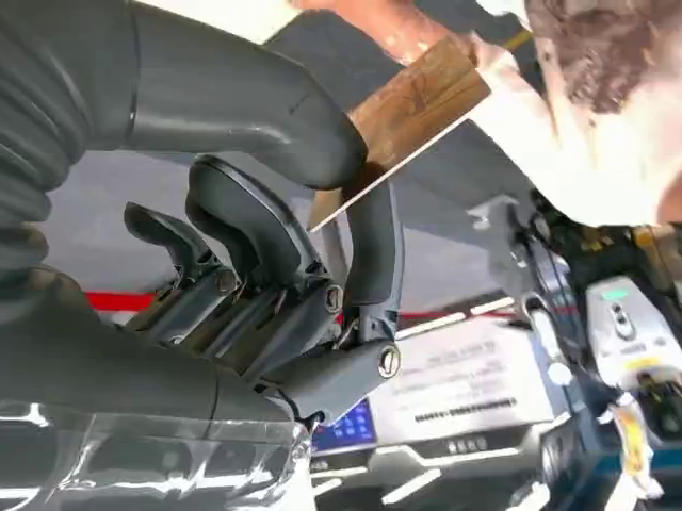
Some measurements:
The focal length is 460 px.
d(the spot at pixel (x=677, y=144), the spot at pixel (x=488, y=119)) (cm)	23.5
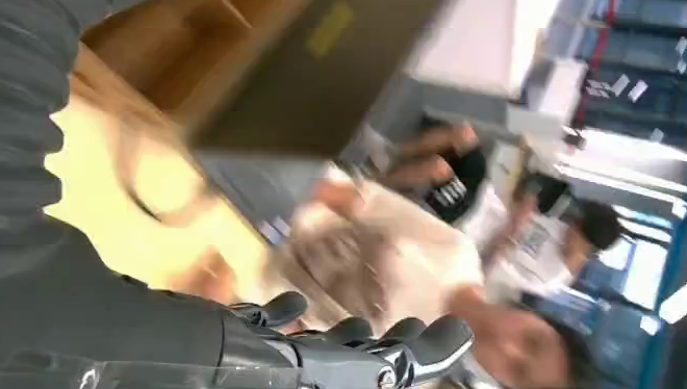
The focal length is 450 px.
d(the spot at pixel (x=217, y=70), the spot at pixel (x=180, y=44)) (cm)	4.7
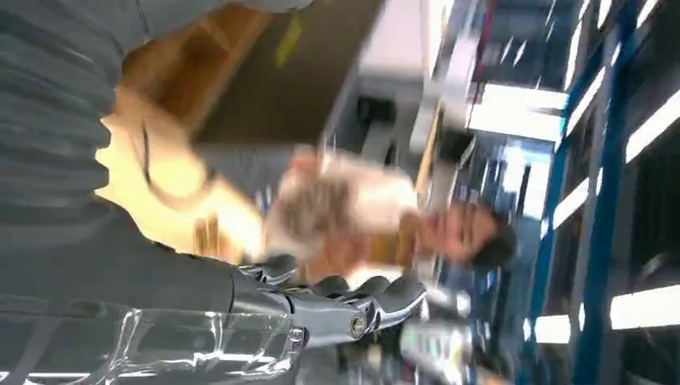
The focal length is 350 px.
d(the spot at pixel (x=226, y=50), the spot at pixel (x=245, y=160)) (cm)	29.1
